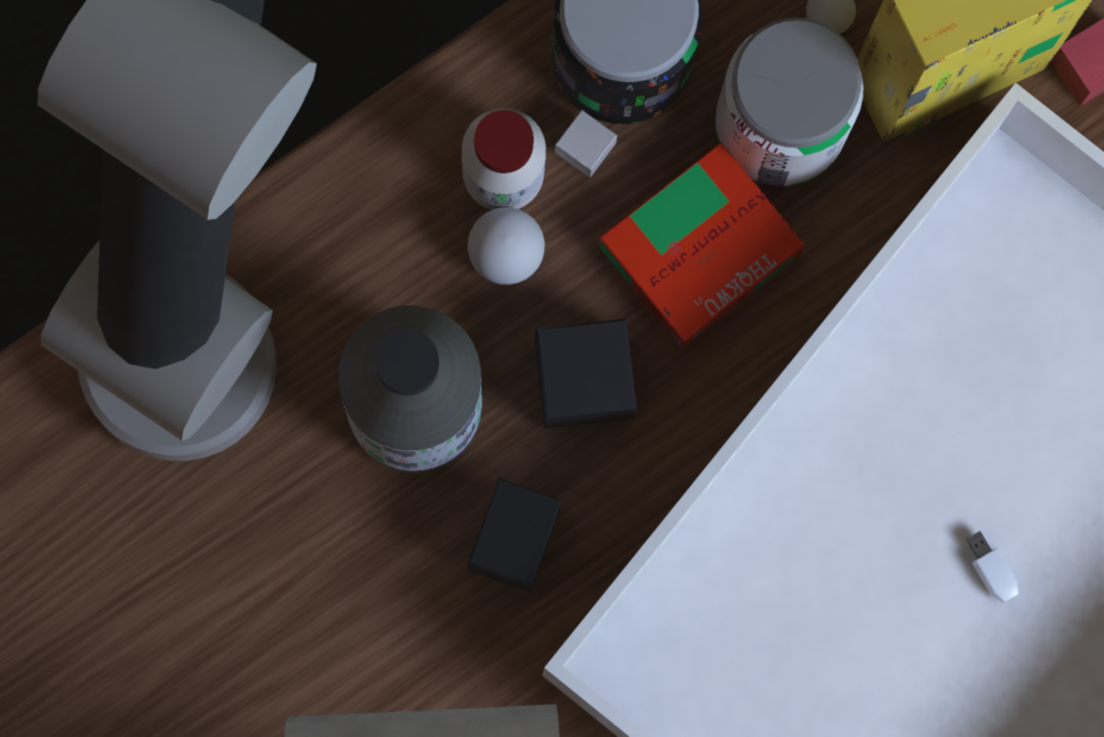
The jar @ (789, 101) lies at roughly 1.87 m from the camera.
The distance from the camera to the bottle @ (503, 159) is 1.88 m.
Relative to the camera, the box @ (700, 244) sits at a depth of 1.94 m.
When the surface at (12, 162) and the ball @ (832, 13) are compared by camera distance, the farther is the surface at (12, 162).
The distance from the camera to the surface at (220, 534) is 1.94 m.
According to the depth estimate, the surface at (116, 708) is 1.93 m from the camera.
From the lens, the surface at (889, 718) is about 1.93 m away.
